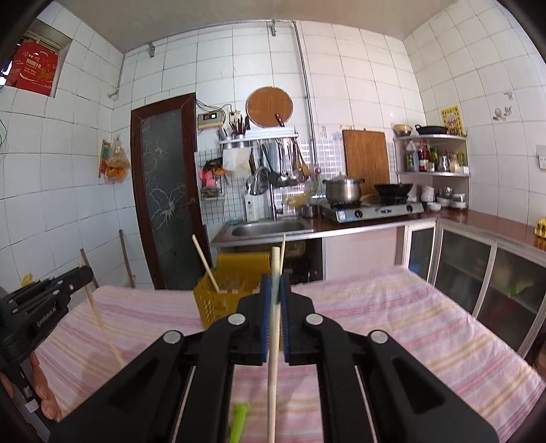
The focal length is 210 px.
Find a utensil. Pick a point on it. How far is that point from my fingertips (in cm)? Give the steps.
Where the fingertips would meet: at (275, 281), depth ~ 12.9 cm
Utensil: at (342, 188), depth ~ 126.7 cm
Forward = object depth - fingertip depth = 126.7 - 12.9 = 113.8 cm
Right of the fingertips ~ 42.9 cm
Down from the fingertips ~ -26.0 cm
Distance = sqrt(forward**2 + right**2 + down**2) = sqrt(113.8**2 + 42.9**2 + (-26.0)**2) = 124.4 cm
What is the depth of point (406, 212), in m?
1.22
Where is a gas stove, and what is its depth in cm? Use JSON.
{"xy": [342, 214], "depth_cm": 119.1}
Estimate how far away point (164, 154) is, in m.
1.54
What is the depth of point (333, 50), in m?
1.43
